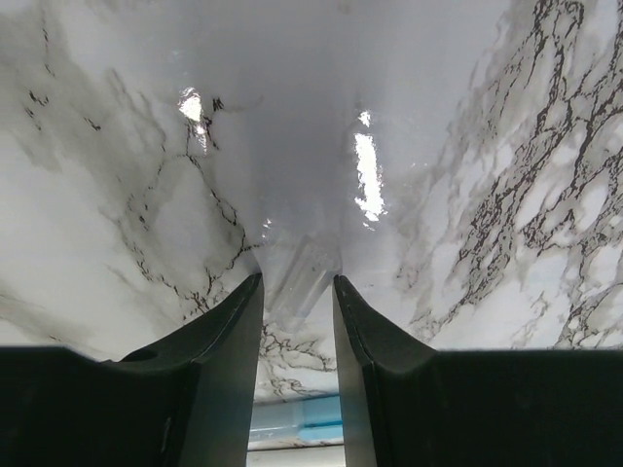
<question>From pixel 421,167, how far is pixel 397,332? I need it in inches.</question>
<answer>2 inches</answer>
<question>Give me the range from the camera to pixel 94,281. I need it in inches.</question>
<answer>6 inches</answer>
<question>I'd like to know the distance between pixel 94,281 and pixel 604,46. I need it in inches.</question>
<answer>7 inches</answer>
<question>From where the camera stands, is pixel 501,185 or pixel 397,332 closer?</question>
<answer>Pixel 397,332</answer>
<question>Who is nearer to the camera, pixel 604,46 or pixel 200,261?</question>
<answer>Pixel 604,46</answer>
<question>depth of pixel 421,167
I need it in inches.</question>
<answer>5 inches</answer>
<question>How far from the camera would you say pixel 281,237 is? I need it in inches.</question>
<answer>5 inches</answer>
